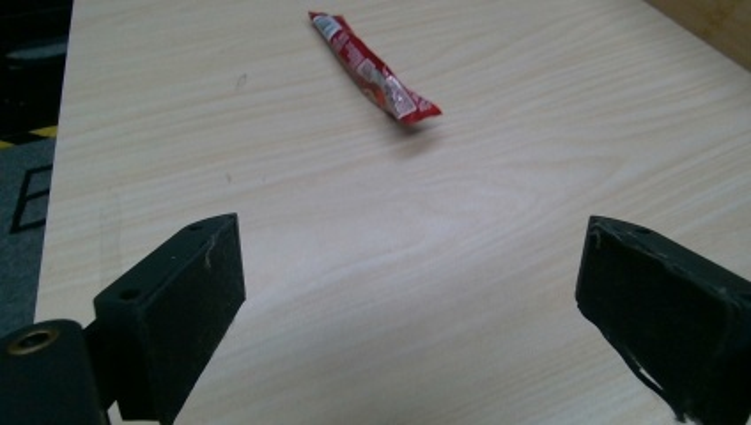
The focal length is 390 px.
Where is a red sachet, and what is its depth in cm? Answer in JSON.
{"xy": [374, 69], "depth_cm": 22.3}
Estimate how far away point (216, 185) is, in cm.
20.5
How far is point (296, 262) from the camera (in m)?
0.18
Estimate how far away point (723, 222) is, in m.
0.19
